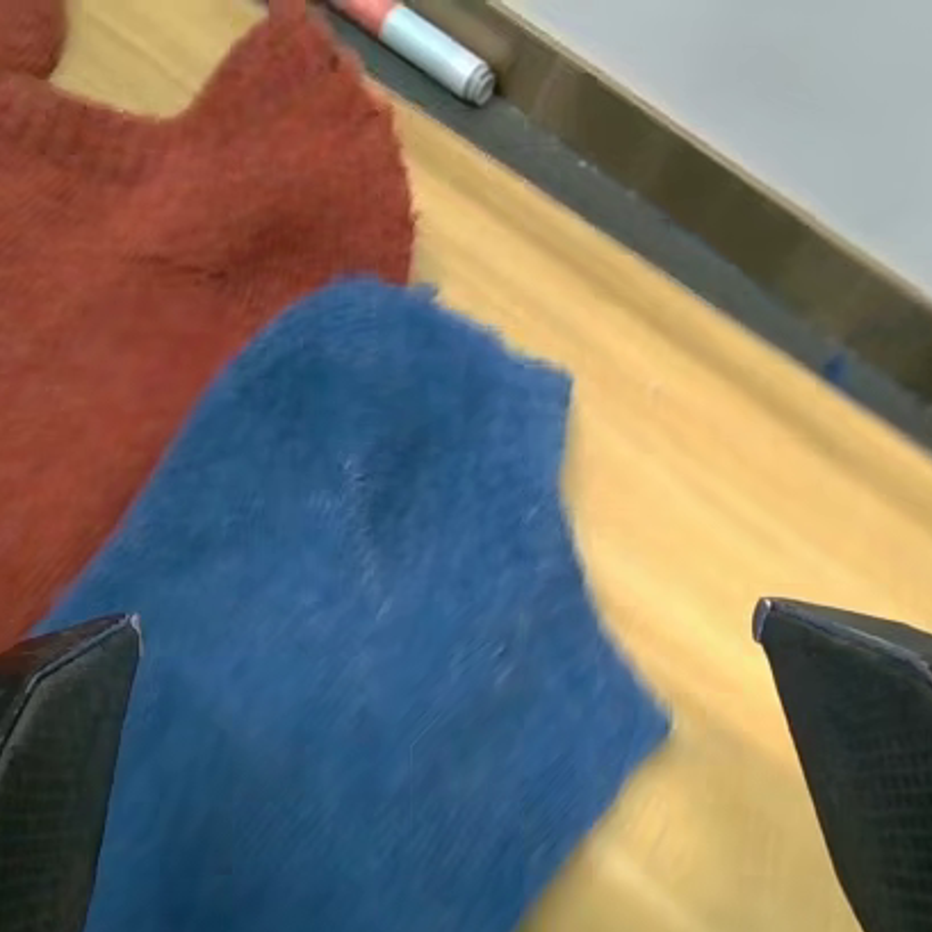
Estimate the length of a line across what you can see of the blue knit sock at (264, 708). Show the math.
True span ≈ 7.5 cm
Edges: (82, 581), (533, 897)
Span in the image = √((533 − 82)² + (897 − 581)²) = 551 px
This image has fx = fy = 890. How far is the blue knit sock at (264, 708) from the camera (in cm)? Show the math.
Distance = focal length × true span / span in the image = 890 × 7.5 / 551 = 12.1 cm
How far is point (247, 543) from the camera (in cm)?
13.0
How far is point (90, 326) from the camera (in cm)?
14.4
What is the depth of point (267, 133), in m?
0.159
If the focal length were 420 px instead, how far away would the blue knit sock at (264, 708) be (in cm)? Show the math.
Distance = focal length × true span / span in the image = 420 × 7.5 / 551 = 5.7 cm
